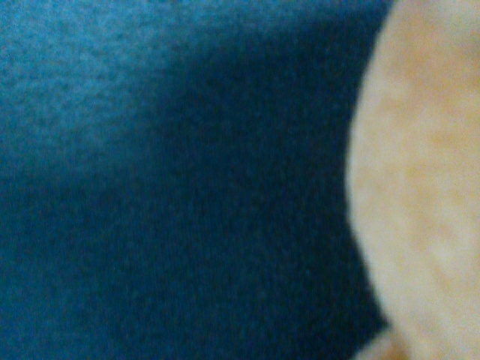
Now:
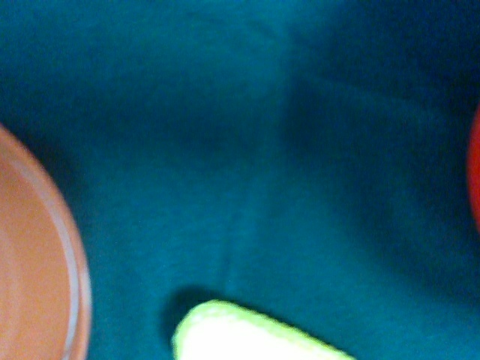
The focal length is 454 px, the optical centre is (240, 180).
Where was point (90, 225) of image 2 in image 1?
out of view
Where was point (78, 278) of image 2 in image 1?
out of view
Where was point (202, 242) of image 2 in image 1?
out of view
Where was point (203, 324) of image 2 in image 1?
out of view
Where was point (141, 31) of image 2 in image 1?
out of view
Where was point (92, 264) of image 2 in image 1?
out of view
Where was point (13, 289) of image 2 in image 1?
out of view
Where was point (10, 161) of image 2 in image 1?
out of view
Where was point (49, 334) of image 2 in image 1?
out of view
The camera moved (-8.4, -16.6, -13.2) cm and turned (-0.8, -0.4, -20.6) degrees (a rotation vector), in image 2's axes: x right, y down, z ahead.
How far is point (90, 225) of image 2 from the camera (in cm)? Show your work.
Match in image 1: out of view, so can't triangulate
Estimated depth ≈ 20.5 cm
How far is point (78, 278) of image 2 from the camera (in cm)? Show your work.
Match in image 1: out of view, so can't triangulate
Estimated depth ≈ 19.1 cm
